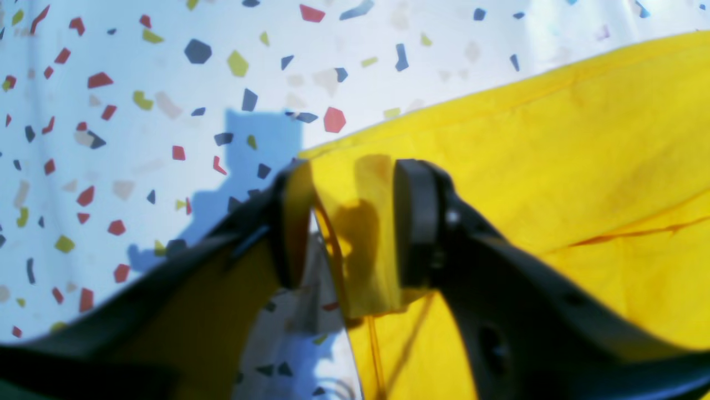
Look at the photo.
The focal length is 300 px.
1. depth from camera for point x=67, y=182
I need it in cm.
Approx. 16.6 centimeters.
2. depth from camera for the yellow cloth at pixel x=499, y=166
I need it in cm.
Approx. 15.3 centimeters.
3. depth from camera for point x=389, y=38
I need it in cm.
Approx. 16.3 centimeters.
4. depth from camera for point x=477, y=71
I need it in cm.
Approx. 16.2 centimeters.
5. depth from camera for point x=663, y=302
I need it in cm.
Approx. 15.4 centimeters.
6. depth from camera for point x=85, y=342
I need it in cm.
Approx. 4.6 centimeters.
